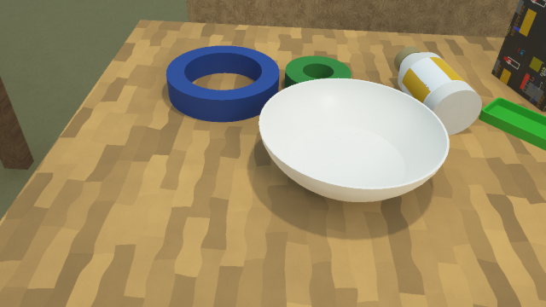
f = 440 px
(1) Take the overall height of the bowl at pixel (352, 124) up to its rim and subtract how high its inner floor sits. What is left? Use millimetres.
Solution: 34
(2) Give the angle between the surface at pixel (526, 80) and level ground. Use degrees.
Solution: 90
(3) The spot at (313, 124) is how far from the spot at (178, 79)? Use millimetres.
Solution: 135
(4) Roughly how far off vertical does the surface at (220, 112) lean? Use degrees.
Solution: 0
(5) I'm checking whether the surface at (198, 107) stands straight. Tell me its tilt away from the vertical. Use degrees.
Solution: 0
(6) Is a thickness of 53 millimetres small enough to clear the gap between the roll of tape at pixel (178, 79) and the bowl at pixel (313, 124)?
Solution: no
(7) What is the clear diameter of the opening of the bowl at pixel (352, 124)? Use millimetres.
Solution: 139
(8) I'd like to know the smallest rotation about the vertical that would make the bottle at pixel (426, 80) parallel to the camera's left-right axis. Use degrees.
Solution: 80
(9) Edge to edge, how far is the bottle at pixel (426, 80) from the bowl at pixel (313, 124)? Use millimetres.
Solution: 21
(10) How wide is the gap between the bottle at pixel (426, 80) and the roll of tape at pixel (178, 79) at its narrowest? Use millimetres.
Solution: 119
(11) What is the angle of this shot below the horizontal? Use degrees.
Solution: 39
